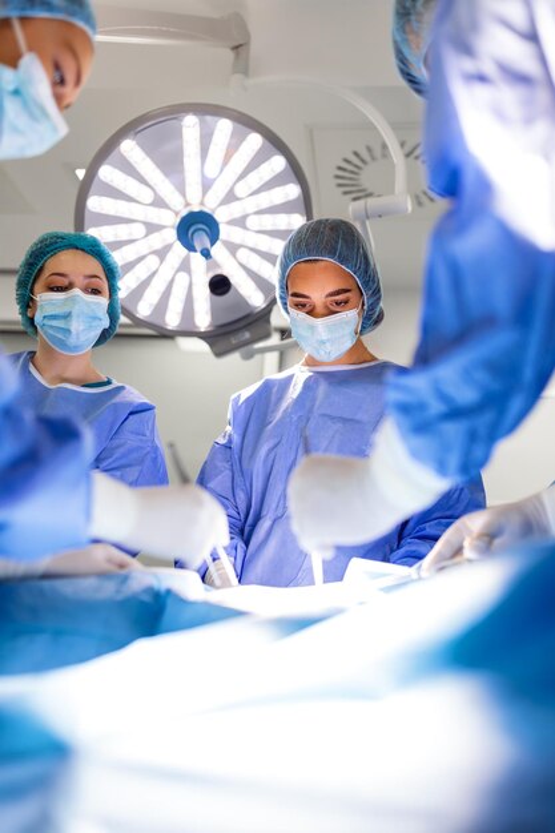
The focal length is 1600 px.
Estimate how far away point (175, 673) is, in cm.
247.0
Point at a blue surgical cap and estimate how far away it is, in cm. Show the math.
Pixel: (340, 253)
Edge pixels: (293, 232), (381, 296)
Size in the image = sqrt((381 - 293)^2 + (296 - 232)^2) = 109 px
True size: about 24.6 cm
Distance from the camera = focal length * true size / size in the image = 1600 * 24.6 / 109 = 361.1 cm
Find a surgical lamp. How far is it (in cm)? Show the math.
Pixel: (194, 218)
Edge pixels: (168, 107), (226, 351)
Size in the image = sqrt((226 - 168)^2 + (351 - 107)^2) = 251 px
True size: about 57.0 cm
Distance from the camera = focal length * true size / size in the image = 1600 * 57.0 / 251 = 363.3 cm
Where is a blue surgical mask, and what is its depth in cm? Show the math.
Pixel: (71, 320)
Edge pixels: (35, 316), (108, 324)
Size in the image = sqrt((108 - 35)^2 + (324 - 316)^2) = 73 px
True size: about 16.6 cm
Distance from the camera = focal length * true size / size in the image = 1600 * 16.6 / 73 = 363.8 cm
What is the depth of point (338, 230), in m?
3.653
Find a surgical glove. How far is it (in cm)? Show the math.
Pixel: (358, 494)
Edge pixels: (292, 516), (430, 470)
Size in the image = sqrt((430 - 292)^2 + (516 - 470)^2) = 145 px
True size: about 24.2 cm
Distance from the camera = focal length * true size / size in the image = 1600 * 24.2 / 145 = 267.0 cm
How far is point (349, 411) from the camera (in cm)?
359.6
